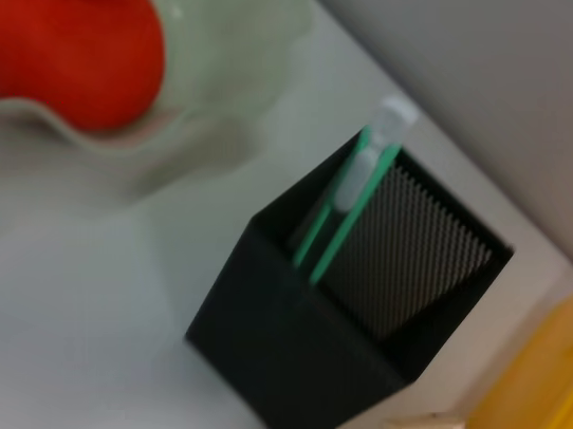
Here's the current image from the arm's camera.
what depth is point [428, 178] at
Looks like 0.243 meters.

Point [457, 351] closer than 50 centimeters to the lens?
Yes

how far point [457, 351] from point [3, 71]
Approximately 0.259 meters.

